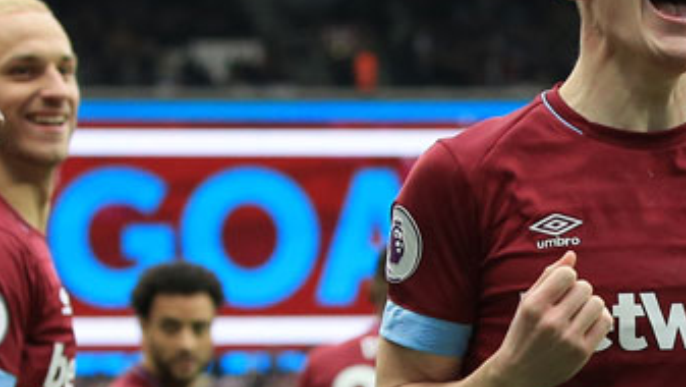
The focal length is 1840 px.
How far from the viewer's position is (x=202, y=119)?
1391cm

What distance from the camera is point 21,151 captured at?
16.2 feet

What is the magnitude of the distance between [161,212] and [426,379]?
34.4 ft

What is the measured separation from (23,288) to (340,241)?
938 cm

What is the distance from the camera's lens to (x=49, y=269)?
15.5 ft

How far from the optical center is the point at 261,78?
2858cm

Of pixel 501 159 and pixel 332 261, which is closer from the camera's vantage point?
pixel 501 159

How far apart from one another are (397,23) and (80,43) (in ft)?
18.0

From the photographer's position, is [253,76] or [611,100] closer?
[611,100]

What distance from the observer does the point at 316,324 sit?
1394 cm

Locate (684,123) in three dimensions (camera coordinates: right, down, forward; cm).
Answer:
(66, -14, 351)

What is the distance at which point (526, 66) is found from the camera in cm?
2996

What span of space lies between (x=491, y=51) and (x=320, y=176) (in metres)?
16.6

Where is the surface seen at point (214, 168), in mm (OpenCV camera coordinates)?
(-966, -192, 13888)

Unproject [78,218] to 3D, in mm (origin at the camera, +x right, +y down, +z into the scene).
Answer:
(-1949, 188, 13610)

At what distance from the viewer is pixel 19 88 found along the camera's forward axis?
499cm

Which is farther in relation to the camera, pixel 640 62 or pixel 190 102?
pixel 190 102

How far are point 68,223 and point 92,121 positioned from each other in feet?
2.67

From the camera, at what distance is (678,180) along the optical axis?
3.41 metres

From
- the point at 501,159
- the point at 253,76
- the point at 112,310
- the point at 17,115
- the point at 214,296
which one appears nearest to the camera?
the point at 501,159

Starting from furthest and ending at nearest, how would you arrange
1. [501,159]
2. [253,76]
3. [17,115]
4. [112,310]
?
[253,76], [112,310], [17,115], [501,159]

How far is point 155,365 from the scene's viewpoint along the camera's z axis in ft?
23.3

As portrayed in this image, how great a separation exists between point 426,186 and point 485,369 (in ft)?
1.41
